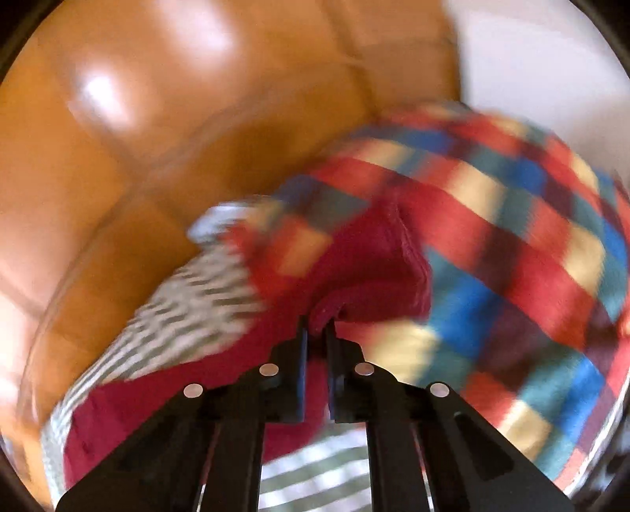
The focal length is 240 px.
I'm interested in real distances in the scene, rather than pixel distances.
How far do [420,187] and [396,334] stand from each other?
0.468 feet

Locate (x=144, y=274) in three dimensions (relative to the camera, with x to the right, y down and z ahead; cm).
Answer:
(-31.1, 2.1, 36.3)

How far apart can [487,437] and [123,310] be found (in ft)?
1.798

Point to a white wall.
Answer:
(532, 51)

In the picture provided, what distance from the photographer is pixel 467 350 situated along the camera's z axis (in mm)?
137

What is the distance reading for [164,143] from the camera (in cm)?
26.8

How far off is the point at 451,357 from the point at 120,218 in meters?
0.450

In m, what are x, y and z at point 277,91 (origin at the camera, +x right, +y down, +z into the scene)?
(-0.059, -0.266, 0.308)

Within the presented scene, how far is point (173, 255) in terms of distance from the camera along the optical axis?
0.380m

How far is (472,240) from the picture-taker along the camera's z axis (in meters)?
0.169

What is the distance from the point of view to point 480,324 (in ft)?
0.461

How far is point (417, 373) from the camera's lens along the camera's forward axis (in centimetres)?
14.4

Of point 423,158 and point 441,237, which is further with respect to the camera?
point 423,158

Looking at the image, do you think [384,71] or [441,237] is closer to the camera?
[441,237]

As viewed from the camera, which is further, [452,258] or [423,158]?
[423,158]

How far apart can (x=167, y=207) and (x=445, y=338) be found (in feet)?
1.316

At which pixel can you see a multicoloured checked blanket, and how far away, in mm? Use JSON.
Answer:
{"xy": [492, 256], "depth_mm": 155}

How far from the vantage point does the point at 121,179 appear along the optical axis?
10.13 inches

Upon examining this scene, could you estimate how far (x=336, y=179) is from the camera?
0.277 metres
